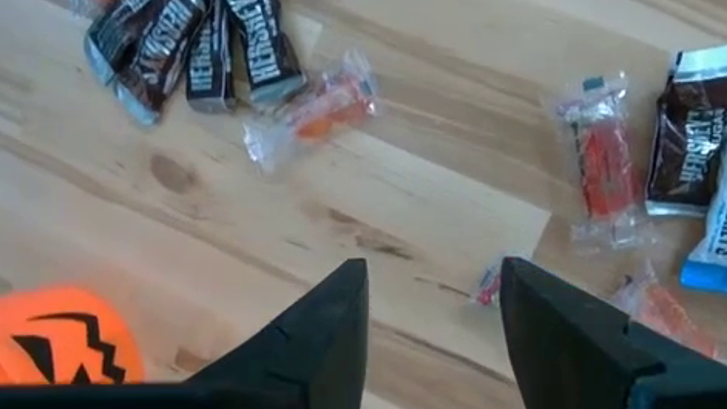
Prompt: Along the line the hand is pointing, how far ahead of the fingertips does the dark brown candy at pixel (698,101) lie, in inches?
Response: 4.7 in more.

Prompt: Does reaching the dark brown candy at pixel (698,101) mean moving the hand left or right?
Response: It's right for the dark brown candy at pixel (698,101).

